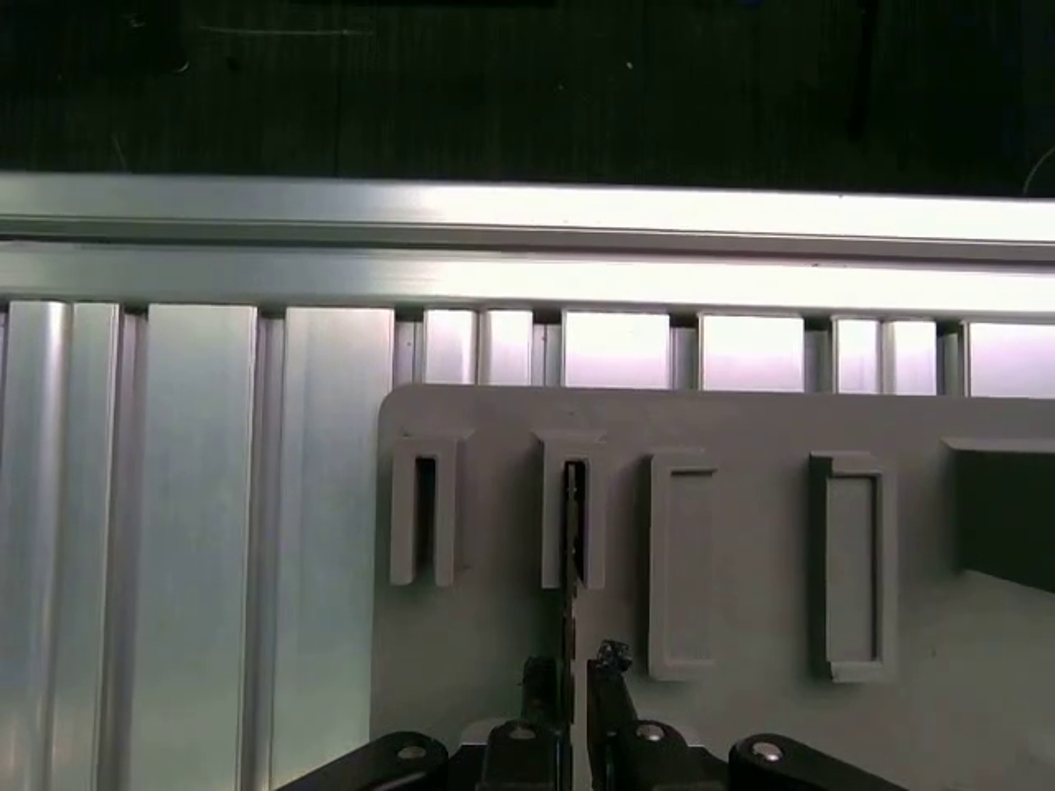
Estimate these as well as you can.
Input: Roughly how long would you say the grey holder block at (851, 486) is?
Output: around 6.0 cm
